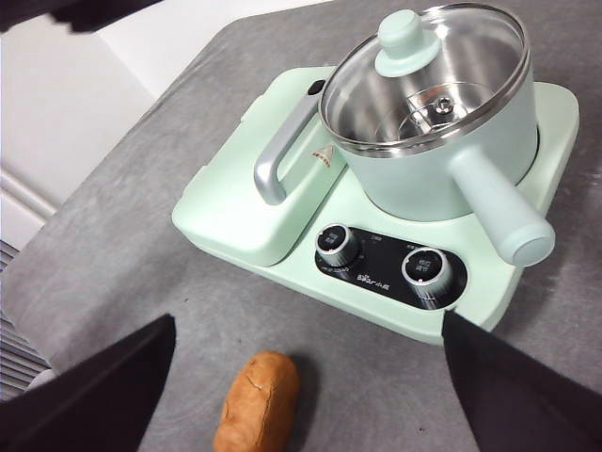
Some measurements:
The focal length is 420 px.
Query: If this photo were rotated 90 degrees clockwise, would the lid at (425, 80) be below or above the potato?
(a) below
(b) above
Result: (a)
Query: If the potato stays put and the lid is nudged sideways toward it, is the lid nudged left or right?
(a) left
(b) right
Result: (a)
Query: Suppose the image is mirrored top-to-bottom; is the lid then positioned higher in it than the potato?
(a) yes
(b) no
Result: (b)
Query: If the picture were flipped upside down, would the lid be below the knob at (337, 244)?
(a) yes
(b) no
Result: (a)
